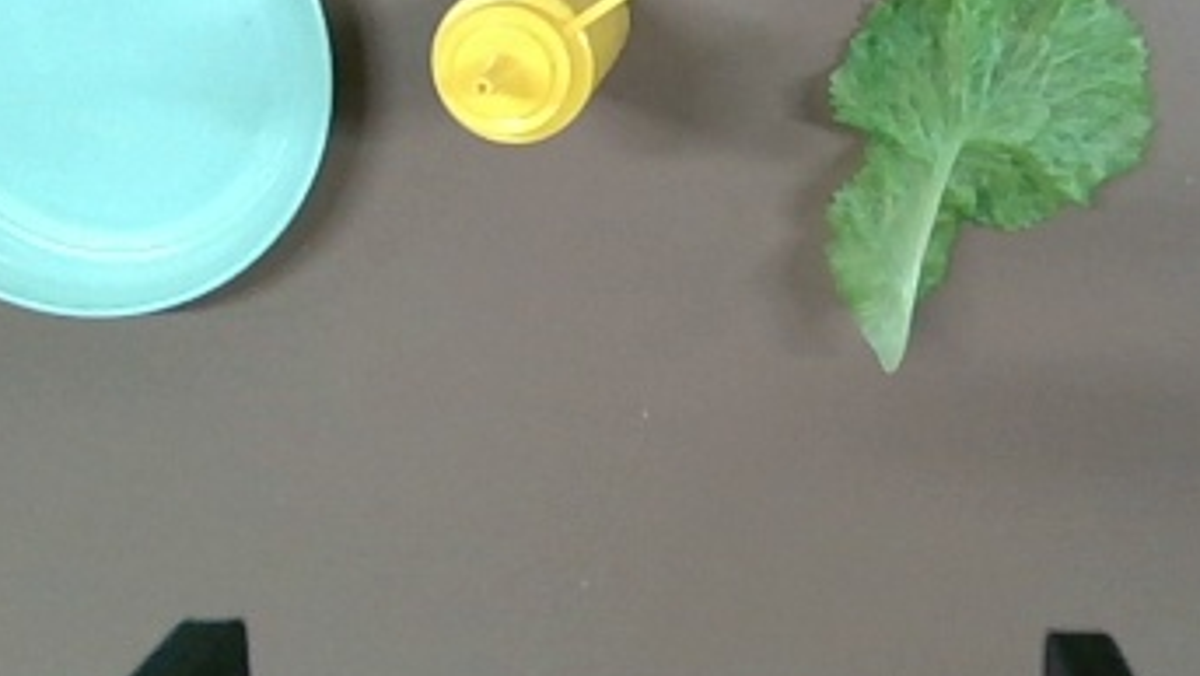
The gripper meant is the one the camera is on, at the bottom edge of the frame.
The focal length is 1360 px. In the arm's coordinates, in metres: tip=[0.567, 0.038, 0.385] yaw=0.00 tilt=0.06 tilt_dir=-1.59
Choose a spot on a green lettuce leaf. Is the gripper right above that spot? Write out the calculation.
Green lettuce leaf: pixel (991, 82)
Where the gripper would land: (711, 143)
Gap right in the picture: about 0.108 m
Gap up in the picture: about 0.026 m
Picture right, in the arm's axes = (cos(yaw), sin(yaw)) = (cos(0.00), sin(0.00)) = (1.000, 0.000)
Picture up, in the arm's axes = (-sin(yaw), cos(yaw)) = (0.000, 1.000)
Move = gap right * picture right + gap up * picture up = 0.108 * (1.000, 0.000) + 0.026 * (0.000, 1.000) = (0.108, 0.026) m
New position = tip + move = (0.567, 0.038) + (0.108, 0.026) = (0.675, 0.064) m
Length of the move = sqrt(0.108^2 + 0.026^2) = 0.111 m
Lined up (within 0.02 m)? 0.111 >= 0.02, so no
